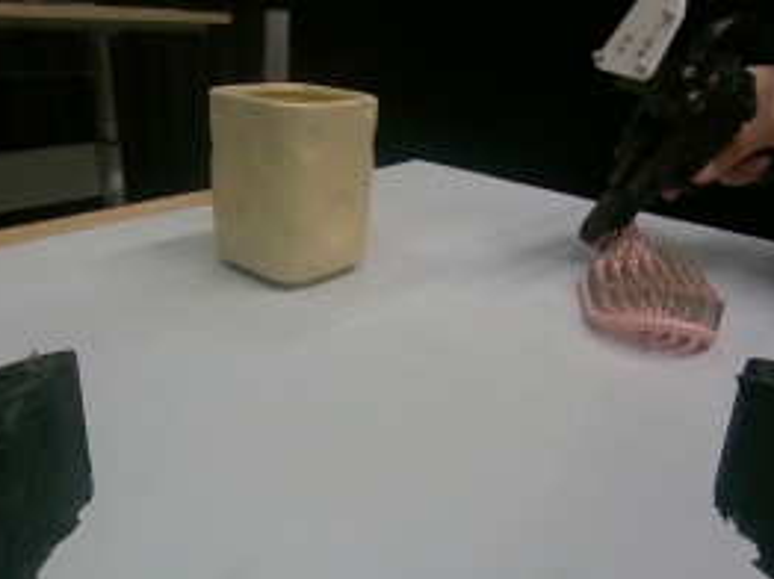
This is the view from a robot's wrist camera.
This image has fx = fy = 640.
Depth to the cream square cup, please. 35.1 centimeters.
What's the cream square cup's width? 9.7 centimeters.
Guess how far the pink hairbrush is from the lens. 35.6 centimeters.
